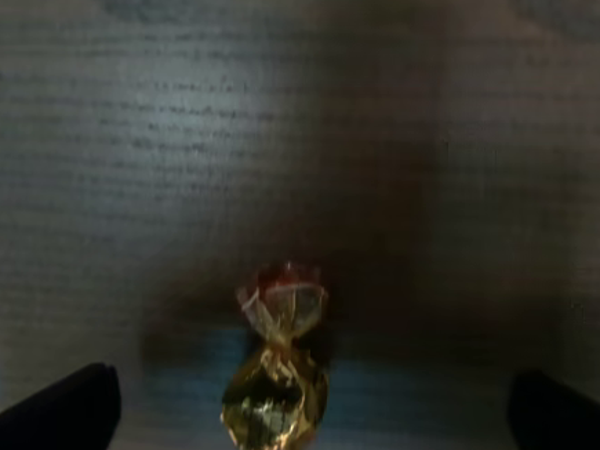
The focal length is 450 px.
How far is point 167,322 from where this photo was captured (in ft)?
0.357

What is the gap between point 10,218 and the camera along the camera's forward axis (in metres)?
0.106

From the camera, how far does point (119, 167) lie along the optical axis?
0.102 m

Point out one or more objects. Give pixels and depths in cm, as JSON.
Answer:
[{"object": "desk", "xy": [44, 184], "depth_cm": 10.4}, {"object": "gold-wrapped candy", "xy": [276, 388], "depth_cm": 9.2}]

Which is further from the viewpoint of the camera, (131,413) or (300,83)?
(131,413)

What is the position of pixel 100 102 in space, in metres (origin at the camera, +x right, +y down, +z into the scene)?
(-0.043, -0.026, 0.099)

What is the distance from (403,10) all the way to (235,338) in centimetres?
8.1

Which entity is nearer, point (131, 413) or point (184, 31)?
point (184, 31)

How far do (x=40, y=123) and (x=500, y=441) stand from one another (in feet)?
0.429

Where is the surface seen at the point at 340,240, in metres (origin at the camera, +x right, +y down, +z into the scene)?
(0.009, 0.004, 0.101)

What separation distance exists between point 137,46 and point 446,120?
67mm

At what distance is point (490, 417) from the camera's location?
10.8 centimetres

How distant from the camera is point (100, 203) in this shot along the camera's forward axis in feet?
0.341

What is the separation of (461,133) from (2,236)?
10.7 cm

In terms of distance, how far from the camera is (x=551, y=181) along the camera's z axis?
0.095m

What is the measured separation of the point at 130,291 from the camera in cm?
10.8

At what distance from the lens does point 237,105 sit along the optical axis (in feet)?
0.317
